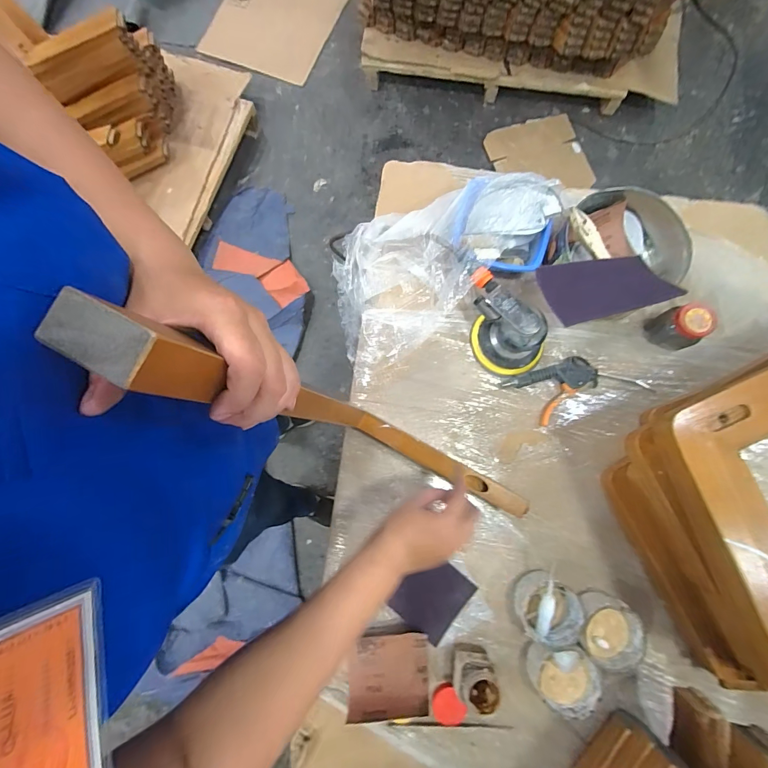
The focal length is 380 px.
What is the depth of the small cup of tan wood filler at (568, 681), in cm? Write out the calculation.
Edges: (527, 674), (601, 674)
Physical size ~ 10.1 cm
Size in the image = 601 - 527 = 74 px
Depth = focal length * physical size / size in the image = 380 * 10.1 / 74 = 51.9 cm
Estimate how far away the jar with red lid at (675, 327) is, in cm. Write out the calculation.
Edges: (647, 340), (712, 310)
Physical size ~ 11.1 cm
Size in the image = sqrt((712 - 647)**2 + (340 - 310)**2) = 72 px
Depth = focal length * physical size / size in the image = 380 * 11.1 / 72 = 58.6 cm
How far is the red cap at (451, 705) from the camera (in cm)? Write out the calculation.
Edges: (448, 683), (448, 726)
Physical size ~ 5.8 cm
Size in the image = 726 - 683 = 43 px
Depth = focal length * physical size / size in the image = 380 * 5.8 / 43 = 51.3 cm
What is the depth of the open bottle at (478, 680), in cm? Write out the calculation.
Edges: (463, 643), (484, 717)
Physical size ~ 10.1 cm
Size in the image = sqrt((484 - 463)**2 + (717 - 643)**2) = 77 px
Depth = focal length * physical size / size in the image = 380 * 10.1 / 77 = 49.8 cm
